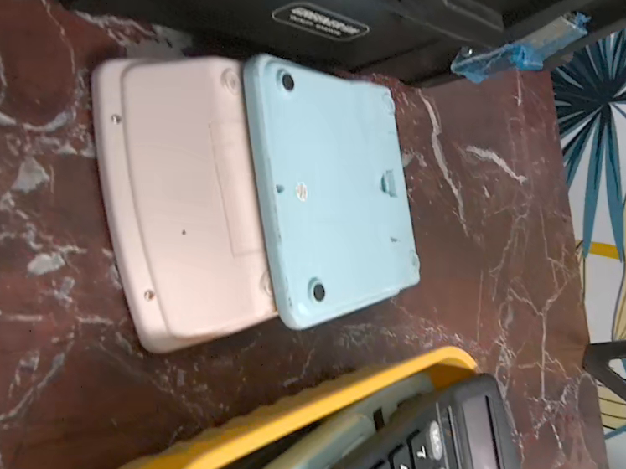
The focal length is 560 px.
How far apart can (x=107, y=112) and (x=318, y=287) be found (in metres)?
0.115

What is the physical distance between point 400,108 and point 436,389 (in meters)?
0.205

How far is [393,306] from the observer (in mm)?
383

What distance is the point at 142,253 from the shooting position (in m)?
0.240

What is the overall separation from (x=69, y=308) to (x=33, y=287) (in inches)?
0.61

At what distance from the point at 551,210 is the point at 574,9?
0.383 m

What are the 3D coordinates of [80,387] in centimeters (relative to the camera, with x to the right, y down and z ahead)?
(-9.0, 5.5, 22.6)

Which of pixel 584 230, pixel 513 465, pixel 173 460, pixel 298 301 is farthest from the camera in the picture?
pixel 584 230

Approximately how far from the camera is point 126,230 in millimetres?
237

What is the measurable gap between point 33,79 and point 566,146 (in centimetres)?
68.9

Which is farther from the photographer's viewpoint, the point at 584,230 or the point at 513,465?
the point at 584,230

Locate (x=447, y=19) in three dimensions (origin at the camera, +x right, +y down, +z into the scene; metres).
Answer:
(0.065, -0.097, 0.266)

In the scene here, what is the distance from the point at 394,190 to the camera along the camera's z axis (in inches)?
12.53

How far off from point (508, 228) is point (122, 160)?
39.8 cm

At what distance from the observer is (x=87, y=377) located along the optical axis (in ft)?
0.751

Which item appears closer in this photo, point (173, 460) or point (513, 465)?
point (173, 460)

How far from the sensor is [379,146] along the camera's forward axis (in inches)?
12.34

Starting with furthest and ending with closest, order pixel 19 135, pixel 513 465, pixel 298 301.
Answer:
pixel 513 465 > pixel 298 301 > pixel 19 135

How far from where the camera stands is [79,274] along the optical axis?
231 millimetres

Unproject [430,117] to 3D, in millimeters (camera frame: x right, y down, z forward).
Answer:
(97, -90, 453)

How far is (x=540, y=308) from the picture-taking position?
567 mm

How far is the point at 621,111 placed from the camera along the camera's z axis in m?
0.692

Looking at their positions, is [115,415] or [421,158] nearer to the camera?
[115,415]
